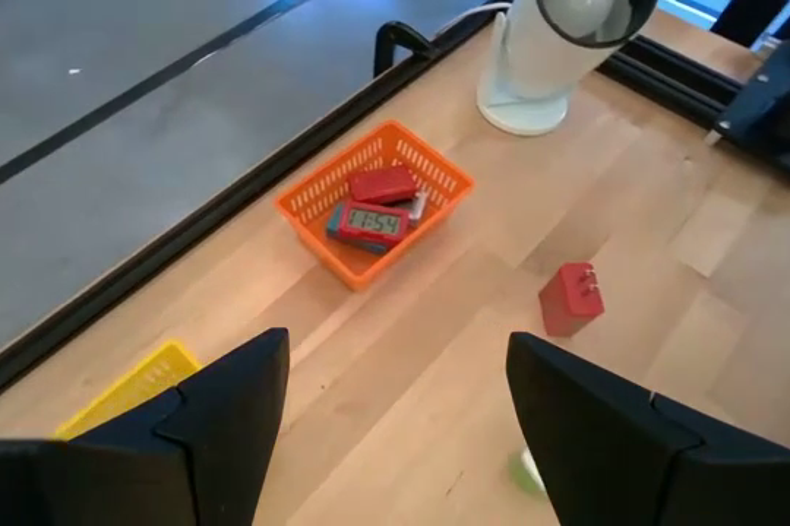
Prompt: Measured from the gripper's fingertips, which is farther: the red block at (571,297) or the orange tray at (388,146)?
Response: The orange tray

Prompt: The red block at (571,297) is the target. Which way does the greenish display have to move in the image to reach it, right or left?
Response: Right

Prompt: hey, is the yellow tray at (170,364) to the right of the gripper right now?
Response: No

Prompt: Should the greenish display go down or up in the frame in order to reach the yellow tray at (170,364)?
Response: Down

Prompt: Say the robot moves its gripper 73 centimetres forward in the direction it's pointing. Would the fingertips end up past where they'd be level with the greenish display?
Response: Yes

